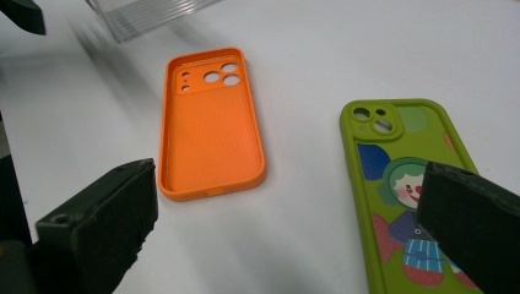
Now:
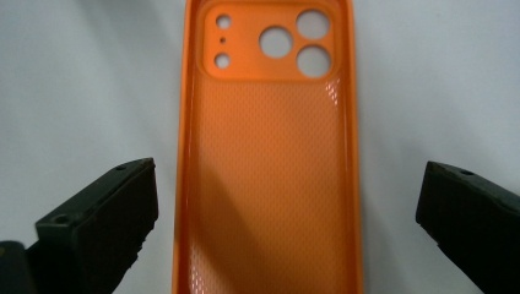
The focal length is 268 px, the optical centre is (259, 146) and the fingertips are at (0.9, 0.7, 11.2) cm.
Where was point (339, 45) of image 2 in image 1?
[241, 71]
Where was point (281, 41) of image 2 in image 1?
[215, 76]
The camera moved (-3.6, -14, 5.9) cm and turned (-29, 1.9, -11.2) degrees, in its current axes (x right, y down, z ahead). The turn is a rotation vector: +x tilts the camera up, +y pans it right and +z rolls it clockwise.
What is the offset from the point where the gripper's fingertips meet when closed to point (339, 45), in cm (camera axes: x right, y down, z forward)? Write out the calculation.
Match in image 1: (241, 71)
Lens distortion: small
Without the rotation = (241, 71) rotated by (29, -1.9, 11.2) degrees = (261, -122)
Parallax in y = -122 - 45 = -167 px
Pixels from centre = -122 - 146 = -268 px
Depth = (focal length · move down - pixels from centre · move ahead) / parallax = (268 · (-14) - (-268) · 5.9) / (-167) = (-3752 - (-1581.2)) / (-167) = -2170.8 / (-167) = 13.0 cm
Right of the camera = (x - centre x) · depth / focal length = (339 - 259) · 13.0 / 268 = 3.9 cm
Down from the camera = (y - centre y) · depth / focal length = (45 - 146) · 13.0 / 268 = -4.9 cm
Offset = (right, down, depth) - fingertips = (3.9, -4.9, 13.0) - (0.9, 0.7, 11.2) = (3.0, -5.6, 1.8) cm
Between the fingers? no
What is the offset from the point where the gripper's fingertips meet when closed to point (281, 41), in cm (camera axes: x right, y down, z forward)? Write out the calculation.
Match in image 1: (215, 76)
Lens distortion: small
Without the rotation = (215, 76) rotated by (29, -1.9, 11.2) degrees = (225, -122)
Parallax in y = -122 - 41 = -163 px
Pixels from centre = -122 - 146 = -268 px
Depth = (focal length · move down - pixels from centre · move ahead) / parallax = (268 · (-14) - (-268) · 5.9) / (-163) = (-3752 - (-1581.2)) / (-163) = -2170.8 / (-163) = 13.3 cm
Right of the camera = (x - centre x) · depth / focal length = (281 - 259) · 13.3 / 268 = 1.1 cm
Down from the camera = (y - centre y) · depth / focal length = (41 - 146) · 13.3 / 268 = -5.2 cm
Offset = (right, down, depth) - fingertips = (1.1, -5.2, 13.3) - (0.9, 0.7, 11.2) = (0.2, -5.9, 2.1) cm
Between the fingers? no
